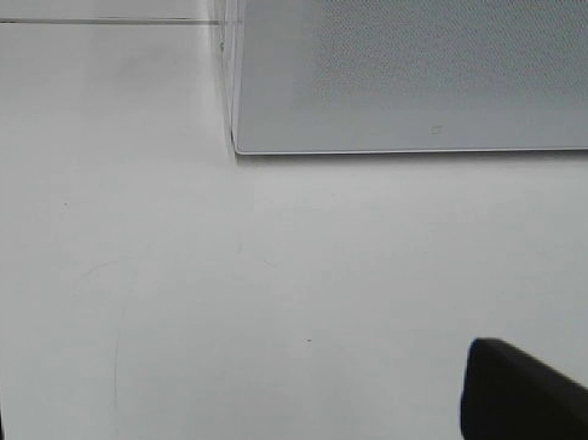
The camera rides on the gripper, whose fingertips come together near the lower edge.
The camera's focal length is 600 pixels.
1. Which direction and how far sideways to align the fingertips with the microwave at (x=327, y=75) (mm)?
Right 78 mm.
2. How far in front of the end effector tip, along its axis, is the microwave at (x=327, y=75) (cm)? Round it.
38 cm.
